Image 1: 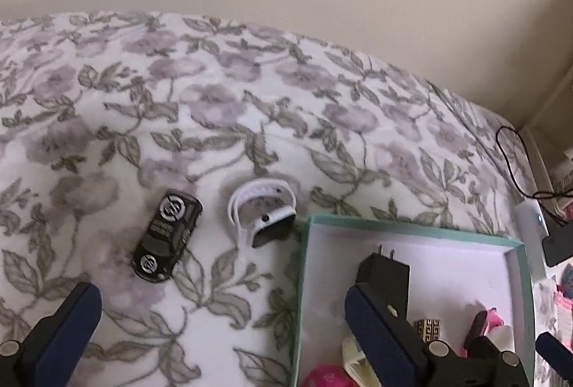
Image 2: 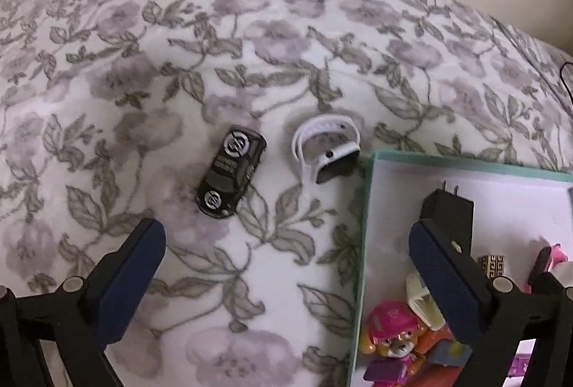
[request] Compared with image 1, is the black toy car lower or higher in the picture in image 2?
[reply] higher
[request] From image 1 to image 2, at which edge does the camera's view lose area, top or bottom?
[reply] top
